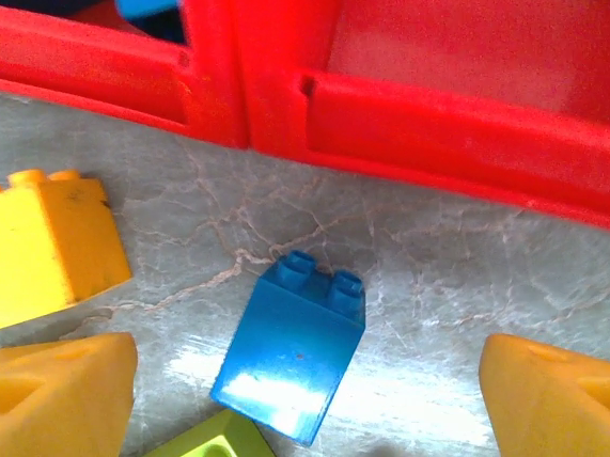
1. Listing them left to right as the camera sees them, which should I name first, the loose blue brick @ <292, 350> or the yellow brick @ <43, 249>?
the yellow brick
2. Between the yellow brick @ <43, 249> and the image centre, which has the larger pixel x-coordinate, the centre or the object?
the centre
